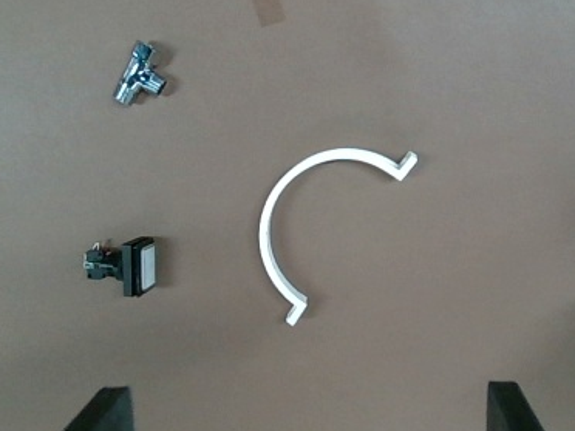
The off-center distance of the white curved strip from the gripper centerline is 0.054 m right.
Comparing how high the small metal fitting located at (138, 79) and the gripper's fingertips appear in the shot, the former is higher.
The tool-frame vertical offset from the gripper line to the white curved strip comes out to 0.028 m up.
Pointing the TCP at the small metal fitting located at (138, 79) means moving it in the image up.
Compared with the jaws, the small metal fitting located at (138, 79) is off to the left.
